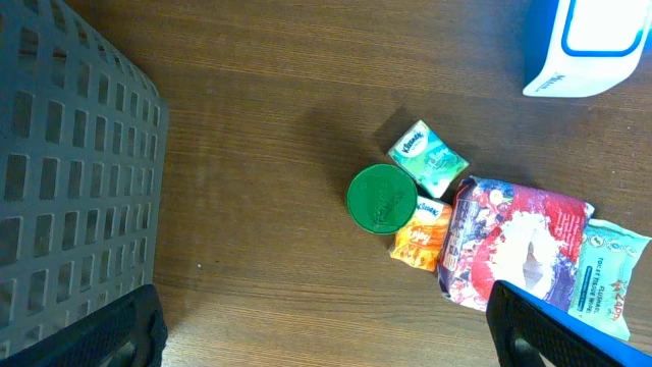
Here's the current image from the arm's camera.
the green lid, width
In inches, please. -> 2.5
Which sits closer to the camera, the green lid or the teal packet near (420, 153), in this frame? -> green lid
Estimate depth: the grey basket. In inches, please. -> 9.7
